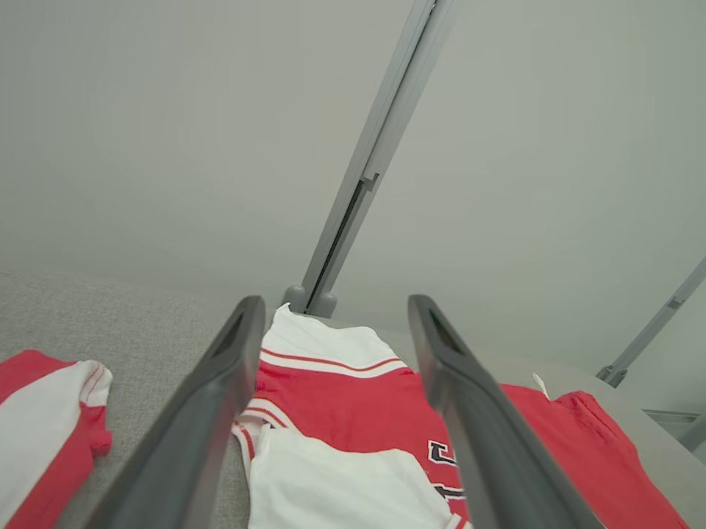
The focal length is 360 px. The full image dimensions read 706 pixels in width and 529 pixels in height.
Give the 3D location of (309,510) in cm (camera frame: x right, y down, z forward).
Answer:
(-2.4, 13.6, 19.0)

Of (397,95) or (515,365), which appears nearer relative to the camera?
(515,365)

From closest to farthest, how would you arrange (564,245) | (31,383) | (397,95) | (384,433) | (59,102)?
(31,383) < (384,433) < (59,102) < (397,95) < (564,245)

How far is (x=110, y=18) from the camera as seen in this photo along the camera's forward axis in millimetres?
461

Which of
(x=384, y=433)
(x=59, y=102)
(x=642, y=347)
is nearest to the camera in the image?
(x=384, y=433)

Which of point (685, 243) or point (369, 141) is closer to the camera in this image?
point (369, 141)

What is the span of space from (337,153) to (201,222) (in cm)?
26.2

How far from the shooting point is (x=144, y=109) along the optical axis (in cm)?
51.9

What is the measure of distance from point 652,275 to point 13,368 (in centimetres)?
124.8

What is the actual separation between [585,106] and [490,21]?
26.0 centimetres

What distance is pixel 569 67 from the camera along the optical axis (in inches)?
25.55

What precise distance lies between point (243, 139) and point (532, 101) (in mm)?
516

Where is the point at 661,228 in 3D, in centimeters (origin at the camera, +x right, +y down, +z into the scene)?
(76.0, -8.8, 88.0)

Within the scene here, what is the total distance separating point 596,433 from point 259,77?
63.7 cm

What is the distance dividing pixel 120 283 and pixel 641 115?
95.1 centimetres

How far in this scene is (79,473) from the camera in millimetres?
147

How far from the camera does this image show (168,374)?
248 millimetres

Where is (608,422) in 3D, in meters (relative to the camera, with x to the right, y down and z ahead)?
(0.291, 0.180, 0.398)

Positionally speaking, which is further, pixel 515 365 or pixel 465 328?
pixel 465 328

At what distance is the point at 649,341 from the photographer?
1.06m

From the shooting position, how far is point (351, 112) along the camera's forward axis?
0.60 meters

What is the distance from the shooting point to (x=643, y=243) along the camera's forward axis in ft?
2.92

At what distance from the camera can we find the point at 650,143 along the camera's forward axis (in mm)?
762
